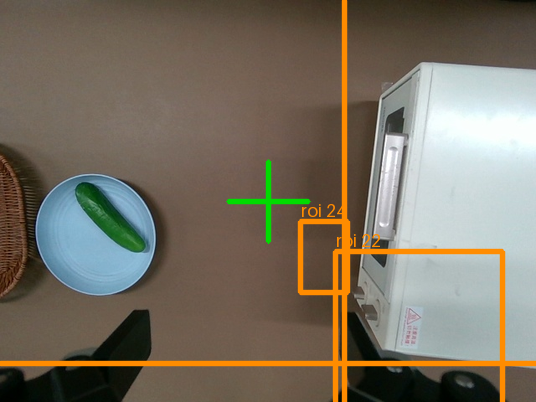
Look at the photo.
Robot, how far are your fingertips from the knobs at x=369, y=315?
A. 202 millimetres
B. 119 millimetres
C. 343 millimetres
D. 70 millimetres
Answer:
C
